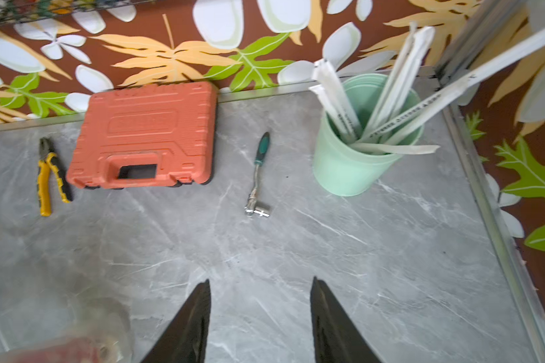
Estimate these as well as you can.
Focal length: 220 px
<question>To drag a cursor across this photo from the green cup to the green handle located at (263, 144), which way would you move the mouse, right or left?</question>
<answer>left</answer>
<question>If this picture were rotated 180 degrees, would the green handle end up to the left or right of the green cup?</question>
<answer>right</answer>
